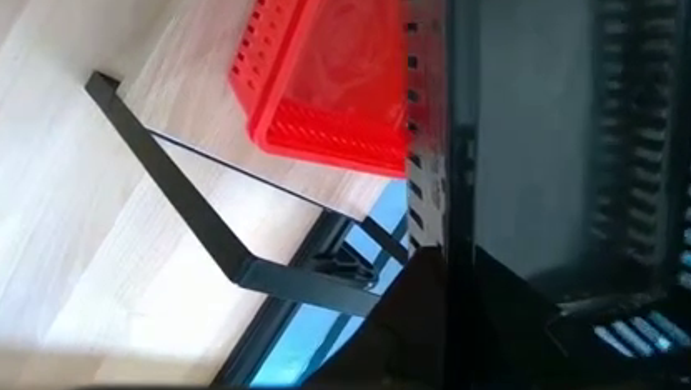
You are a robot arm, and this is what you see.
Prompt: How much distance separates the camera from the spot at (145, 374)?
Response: Roughly 41.8 cm.

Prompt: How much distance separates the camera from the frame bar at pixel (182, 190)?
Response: Roughly 20.0 cm.

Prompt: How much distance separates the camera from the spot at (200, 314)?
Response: Roughly 41.7 cm.

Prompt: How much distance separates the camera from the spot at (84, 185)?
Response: Roughly 31.4 cm.

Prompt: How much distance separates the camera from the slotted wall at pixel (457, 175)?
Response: Roughly 7.9 cm.

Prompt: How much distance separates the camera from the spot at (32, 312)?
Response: Roughly 33.7 cm.

